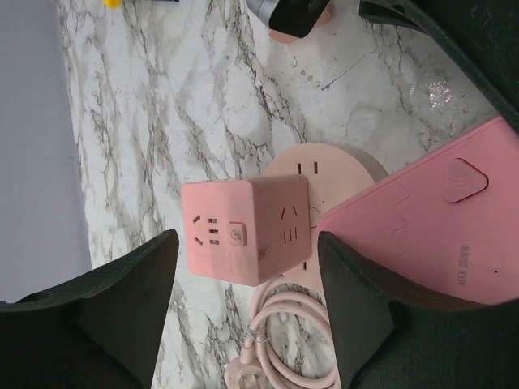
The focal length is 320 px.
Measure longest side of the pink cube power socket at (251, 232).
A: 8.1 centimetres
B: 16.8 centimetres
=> A
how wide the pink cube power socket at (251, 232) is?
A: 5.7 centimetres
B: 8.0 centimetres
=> A
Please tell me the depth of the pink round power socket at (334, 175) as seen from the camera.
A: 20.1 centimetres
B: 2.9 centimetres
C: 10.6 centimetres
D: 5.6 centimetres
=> A
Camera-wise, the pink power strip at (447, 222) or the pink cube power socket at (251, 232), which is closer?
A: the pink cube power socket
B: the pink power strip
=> B
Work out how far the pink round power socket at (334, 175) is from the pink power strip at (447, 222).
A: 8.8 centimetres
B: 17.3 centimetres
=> A
